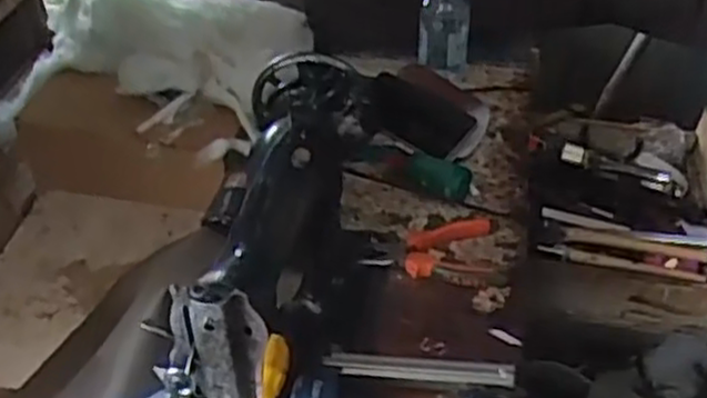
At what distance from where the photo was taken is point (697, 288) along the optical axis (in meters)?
0.949

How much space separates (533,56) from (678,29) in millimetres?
308

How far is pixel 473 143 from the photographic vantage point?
3.318 feet

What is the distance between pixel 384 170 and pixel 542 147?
281 mm

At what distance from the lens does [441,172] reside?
0.936 m

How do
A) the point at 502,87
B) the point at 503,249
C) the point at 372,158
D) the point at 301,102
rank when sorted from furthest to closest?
the point at 502,87
the point at 372,158
the point at 503,249
the point at 301,102

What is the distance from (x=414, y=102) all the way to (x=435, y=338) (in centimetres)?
33.1

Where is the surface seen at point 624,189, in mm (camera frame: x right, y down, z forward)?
(359, -12, 1084)

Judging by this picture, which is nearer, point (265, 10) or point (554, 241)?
point (265, 10)

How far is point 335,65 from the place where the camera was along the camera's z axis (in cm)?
81.2

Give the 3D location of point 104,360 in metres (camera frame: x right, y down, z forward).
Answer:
(-0.228, 0.148, 0.743)

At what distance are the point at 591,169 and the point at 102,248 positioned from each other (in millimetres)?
630

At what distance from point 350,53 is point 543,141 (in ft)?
0.994

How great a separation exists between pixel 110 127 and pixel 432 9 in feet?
1.423

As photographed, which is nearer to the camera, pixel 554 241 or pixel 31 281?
pixel 31 281

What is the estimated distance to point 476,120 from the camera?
103.5 cm

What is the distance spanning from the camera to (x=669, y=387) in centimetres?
156.0

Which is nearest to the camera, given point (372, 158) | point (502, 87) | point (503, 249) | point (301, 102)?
point (301, 102)

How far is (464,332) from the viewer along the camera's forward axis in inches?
31.55

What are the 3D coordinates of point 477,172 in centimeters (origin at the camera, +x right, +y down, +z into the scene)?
(14.8, -3.1, 97.3)

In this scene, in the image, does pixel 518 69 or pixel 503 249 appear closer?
pixel 503 249

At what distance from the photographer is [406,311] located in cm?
82.5

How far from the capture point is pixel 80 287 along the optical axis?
2.799 ft
